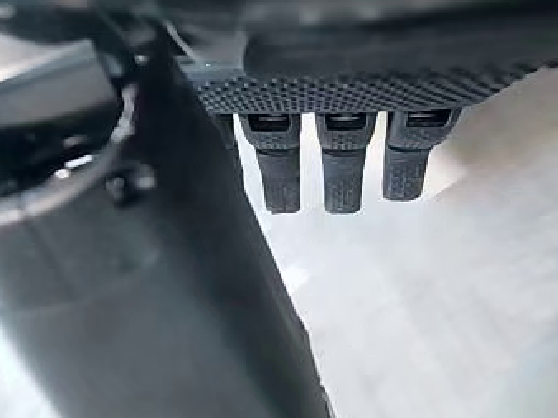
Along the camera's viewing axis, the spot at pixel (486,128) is 652 mm out.
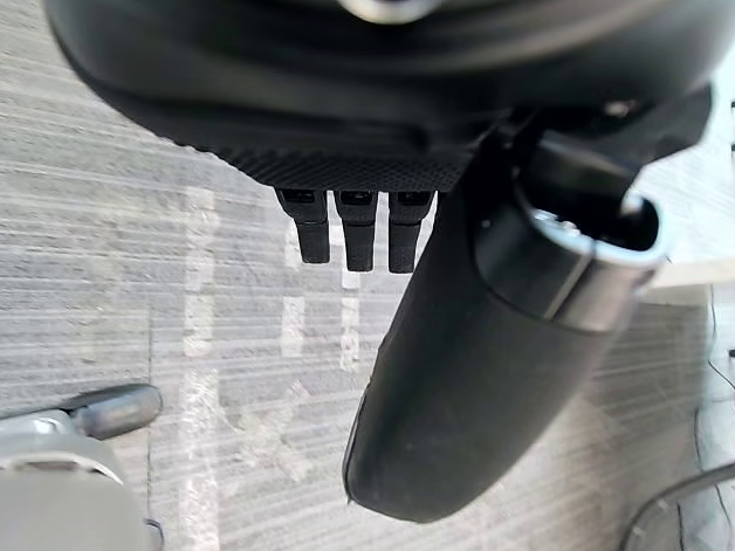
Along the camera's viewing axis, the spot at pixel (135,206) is 560 mm out.
